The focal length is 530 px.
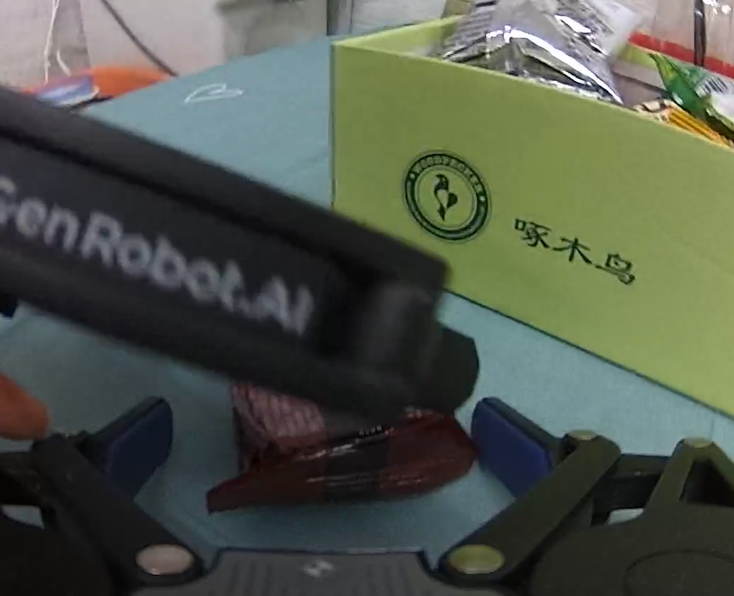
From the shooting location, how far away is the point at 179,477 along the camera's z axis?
143 mm

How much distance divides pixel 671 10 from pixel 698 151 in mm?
439

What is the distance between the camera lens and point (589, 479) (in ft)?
0.26

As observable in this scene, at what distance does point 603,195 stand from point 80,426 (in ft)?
0.61

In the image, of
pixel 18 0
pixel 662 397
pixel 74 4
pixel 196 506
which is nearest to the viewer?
pixel 196 506

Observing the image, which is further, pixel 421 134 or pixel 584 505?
pixel 421 134

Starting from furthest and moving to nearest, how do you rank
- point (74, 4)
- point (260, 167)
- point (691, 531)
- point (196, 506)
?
point (74, 4)
point (260, 167)
point (196, 506)
point (691, 531)

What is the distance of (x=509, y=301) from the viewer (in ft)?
0.65

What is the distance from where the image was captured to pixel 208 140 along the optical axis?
328 millimetres

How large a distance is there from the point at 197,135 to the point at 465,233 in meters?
0.23

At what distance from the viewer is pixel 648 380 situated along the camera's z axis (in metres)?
0.18

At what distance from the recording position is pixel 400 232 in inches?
8.30

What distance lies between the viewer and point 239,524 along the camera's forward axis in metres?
0.13

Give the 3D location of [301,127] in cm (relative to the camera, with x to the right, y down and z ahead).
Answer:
(-4.4, -11.6, 34.6)

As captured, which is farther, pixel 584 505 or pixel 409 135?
pixel 409 135

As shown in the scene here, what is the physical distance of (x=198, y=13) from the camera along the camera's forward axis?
23.23 inches

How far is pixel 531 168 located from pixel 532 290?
4.7cm

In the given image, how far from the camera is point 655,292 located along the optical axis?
15.9 cm

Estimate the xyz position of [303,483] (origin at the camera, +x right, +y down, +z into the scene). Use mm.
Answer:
(-15, 46, 124)

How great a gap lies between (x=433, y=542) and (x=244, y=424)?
6.0 cm

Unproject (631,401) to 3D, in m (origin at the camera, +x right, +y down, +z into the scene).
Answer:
(0.095, 0.037, 0.171)

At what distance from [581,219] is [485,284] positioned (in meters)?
0.05

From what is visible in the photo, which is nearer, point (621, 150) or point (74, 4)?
point (621, 150)
